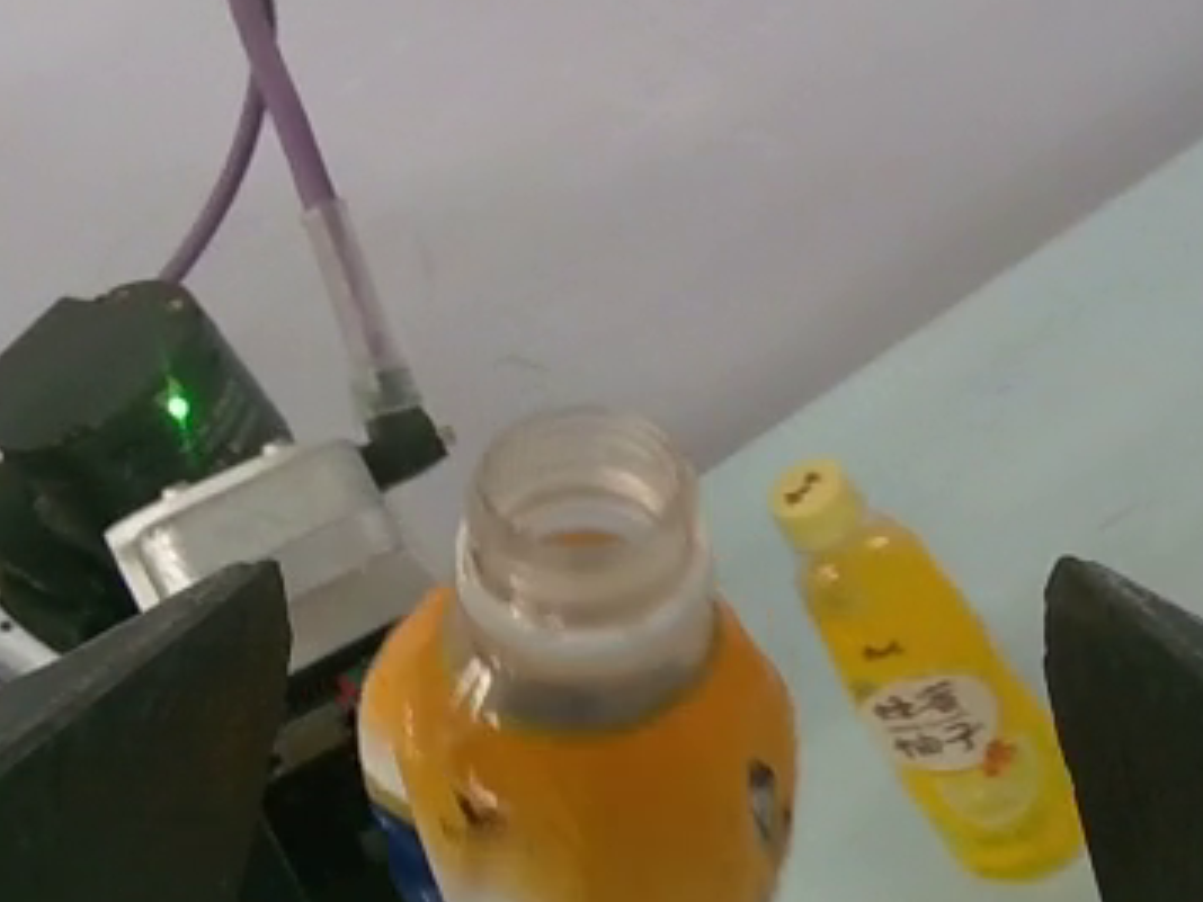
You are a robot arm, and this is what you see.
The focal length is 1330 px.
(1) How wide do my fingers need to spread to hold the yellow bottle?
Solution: About 0.058 metres
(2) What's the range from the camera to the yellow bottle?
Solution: About 0.491 metres
